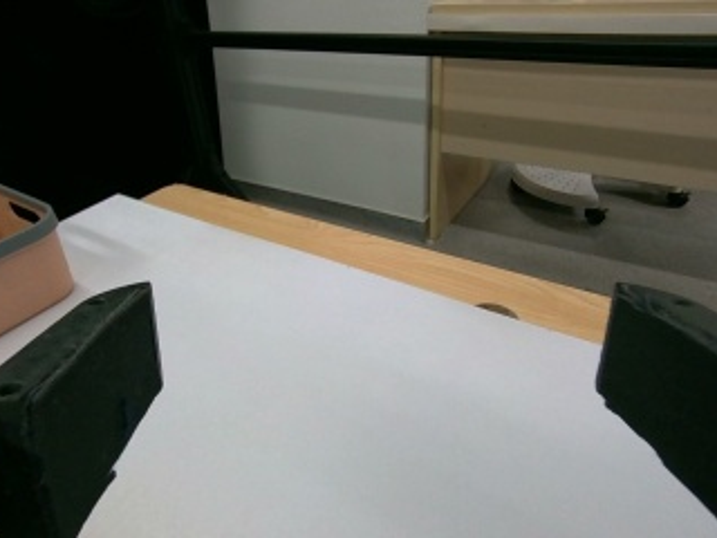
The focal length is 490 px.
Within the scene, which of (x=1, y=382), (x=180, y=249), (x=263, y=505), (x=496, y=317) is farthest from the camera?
(x=180, y=249)

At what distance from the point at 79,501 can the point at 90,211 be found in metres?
0.679

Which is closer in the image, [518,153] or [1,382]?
[1,382]

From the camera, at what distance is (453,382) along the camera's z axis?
371mm

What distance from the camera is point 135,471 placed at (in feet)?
1.035

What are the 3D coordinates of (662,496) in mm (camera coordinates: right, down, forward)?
(177, 133, 292)

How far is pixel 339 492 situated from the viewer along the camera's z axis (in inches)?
11.82

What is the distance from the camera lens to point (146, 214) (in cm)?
63.1

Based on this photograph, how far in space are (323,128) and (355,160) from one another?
153 mm

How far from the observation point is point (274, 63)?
162.7cm

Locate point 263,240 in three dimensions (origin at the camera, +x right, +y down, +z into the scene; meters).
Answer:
(-0.111, -0.033, 0.559)

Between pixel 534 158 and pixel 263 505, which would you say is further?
pixel 534 158

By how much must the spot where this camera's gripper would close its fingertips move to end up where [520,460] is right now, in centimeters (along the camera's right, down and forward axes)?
(10.1, 11.4, 20.2)

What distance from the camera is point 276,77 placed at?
1652mm

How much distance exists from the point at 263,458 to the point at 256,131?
5.450ft

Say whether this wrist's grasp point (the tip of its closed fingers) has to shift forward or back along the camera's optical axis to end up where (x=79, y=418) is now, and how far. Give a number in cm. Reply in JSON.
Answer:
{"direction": "back", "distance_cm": 4.7}

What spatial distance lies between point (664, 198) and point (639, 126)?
71.2 cm

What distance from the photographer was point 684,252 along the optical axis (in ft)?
5.124

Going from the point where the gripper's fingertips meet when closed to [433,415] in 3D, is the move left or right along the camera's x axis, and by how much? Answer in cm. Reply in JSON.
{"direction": "right", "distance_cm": 5.0}

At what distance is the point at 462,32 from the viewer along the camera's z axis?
1.287 m

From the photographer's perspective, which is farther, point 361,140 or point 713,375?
point 361,140

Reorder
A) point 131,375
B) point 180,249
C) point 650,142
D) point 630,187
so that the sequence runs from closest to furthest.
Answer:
point 131,375 < point 180,249 < point 650,142 < point 630,187

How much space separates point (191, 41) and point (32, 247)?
110.9 centimetres

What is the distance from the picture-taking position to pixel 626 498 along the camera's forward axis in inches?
11.49

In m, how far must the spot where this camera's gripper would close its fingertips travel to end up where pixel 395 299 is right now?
0.347

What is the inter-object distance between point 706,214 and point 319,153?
1370 millimetres

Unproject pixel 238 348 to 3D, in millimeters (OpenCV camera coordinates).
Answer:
(-103, 68, 412)
